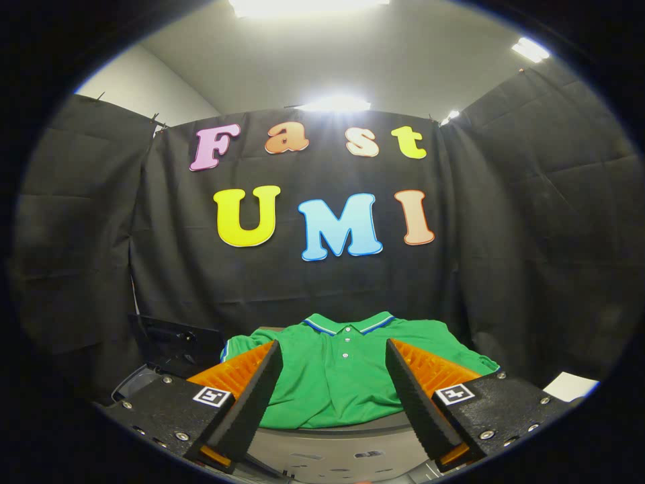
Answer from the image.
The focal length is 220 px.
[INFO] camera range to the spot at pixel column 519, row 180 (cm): 55.6
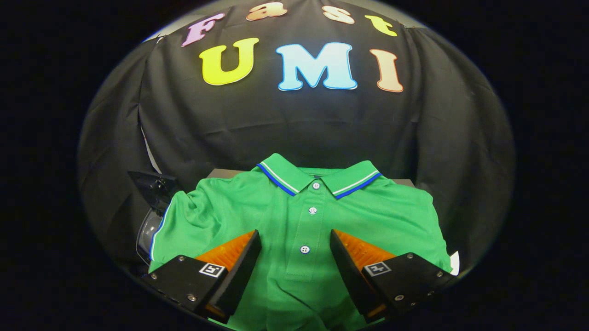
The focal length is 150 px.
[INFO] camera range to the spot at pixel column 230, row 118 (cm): 63.1
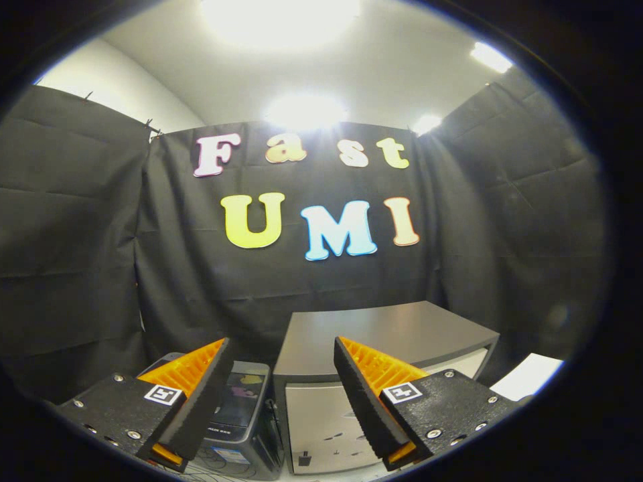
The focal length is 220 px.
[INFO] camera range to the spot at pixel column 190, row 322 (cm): 82.1
